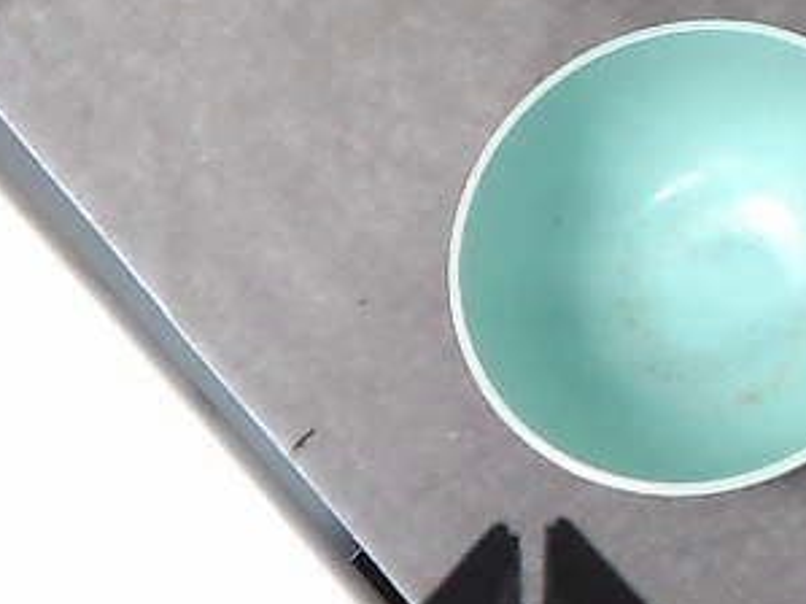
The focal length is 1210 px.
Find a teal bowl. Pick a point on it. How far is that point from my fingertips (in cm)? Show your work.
Where the fingertips would meet: at (535, 563), depth ≈ 12.3 cm
Teal bowl: at (699, 235), depth ≈ 34.9 cm
Forward = object depth − fingertip depth = 34.9 − 12.3 = 22.6 cm
Right of the fingertips ≈ 4.9 cm
Down from the fingertips ≈ -4.0 cm
Straight-line distance = √(forward² + right² + down²) = √(22.6² + 4.9² + (-4.0)²) = 23.5 cm
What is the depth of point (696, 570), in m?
0.324
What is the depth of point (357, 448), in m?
0.365
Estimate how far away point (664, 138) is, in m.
0.340
